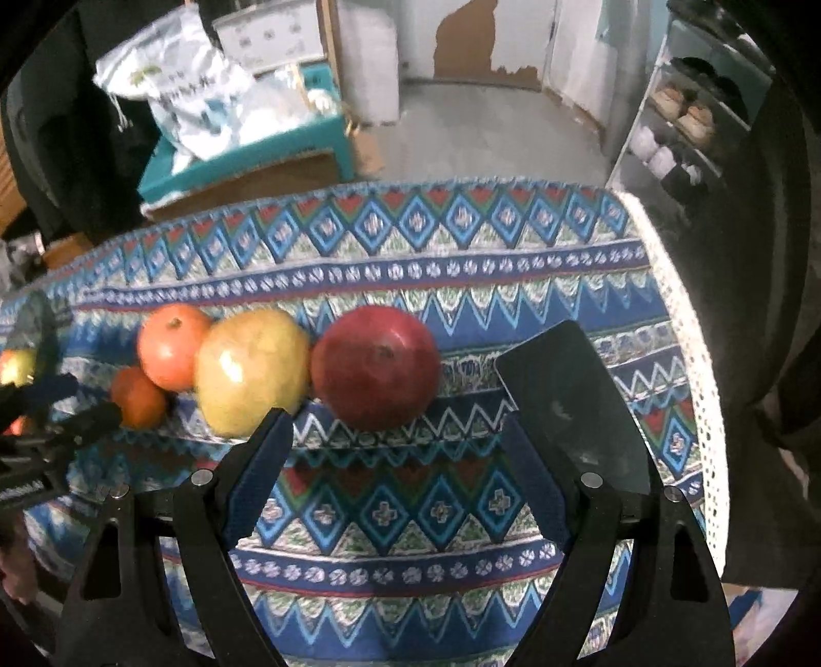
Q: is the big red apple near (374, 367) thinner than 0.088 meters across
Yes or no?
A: Yes
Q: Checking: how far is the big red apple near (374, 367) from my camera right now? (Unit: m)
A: 0.147
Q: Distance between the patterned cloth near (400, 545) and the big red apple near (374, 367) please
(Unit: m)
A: 0.111
